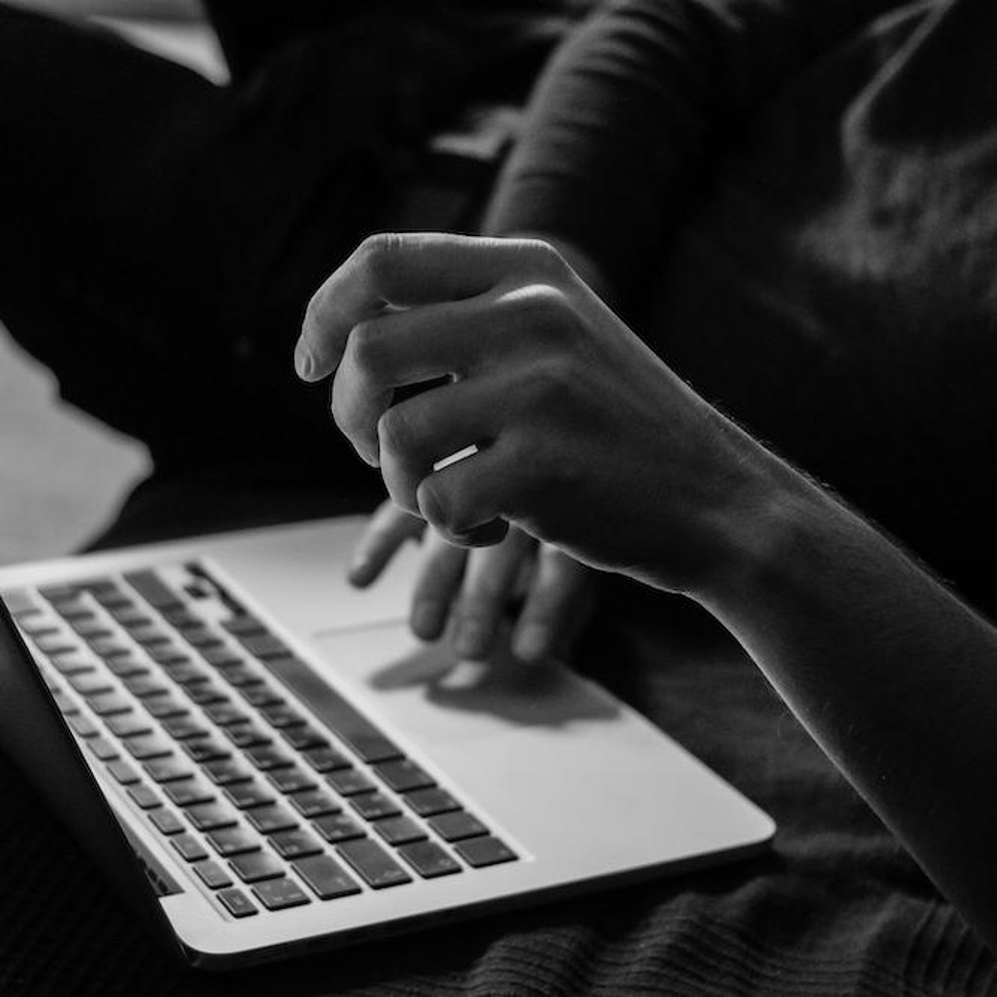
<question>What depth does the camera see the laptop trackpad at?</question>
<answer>869 millimeters.</answer>
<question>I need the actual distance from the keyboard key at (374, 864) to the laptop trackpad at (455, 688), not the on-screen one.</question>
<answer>143 millimeters.</answer>
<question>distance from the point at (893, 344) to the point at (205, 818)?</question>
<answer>325 millimeters.</answer>
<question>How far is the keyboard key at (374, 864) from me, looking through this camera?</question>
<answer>733 millimeters.</answer>
